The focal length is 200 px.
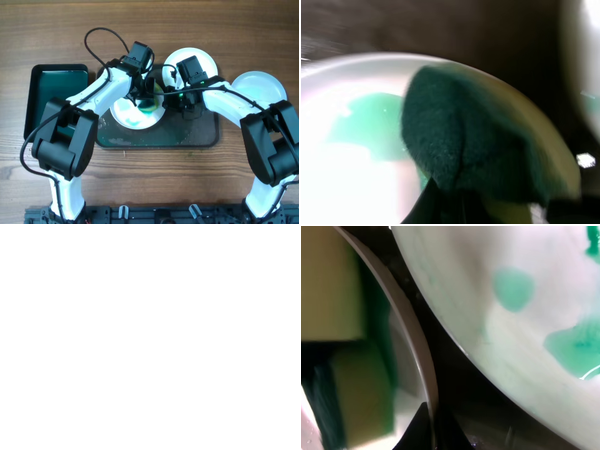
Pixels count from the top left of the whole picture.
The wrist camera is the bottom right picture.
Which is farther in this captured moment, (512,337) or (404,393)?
(404,393)

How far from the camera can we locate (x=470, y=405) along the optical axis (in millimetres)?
95

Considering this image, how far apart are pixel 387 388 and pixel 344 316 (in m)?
0.044

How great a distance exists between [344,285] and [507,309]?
2.70 inches

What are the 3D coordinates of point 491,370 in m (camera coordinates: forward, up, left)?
(0.060, -0.010, -0.012)

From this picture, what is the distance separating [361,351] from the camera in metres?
0.103

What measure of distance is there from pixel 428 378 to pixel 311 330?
0.052 m

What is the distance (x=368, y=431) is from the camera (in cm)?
10.0

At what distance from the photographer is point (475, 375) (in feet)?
0.294

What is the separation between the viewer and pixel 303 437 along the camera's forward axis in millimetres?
154

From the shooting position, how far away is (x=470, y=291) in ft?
0.201

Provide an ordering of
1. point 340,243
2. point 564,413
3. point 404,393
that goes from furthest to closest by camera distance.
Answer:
point 404,393, point 340,243, point 564,413

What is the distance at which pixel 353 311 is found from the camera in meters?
0.090

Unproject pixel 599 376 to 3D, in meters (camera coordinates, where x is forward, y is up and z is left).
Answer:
(0.061, -0.011, -0.042)

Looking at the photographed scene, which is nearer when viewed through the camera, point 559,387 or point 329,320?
point 559,387

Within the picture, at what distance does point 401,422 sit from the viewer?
0.113 metres

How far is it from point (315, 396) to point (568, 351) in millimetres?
110
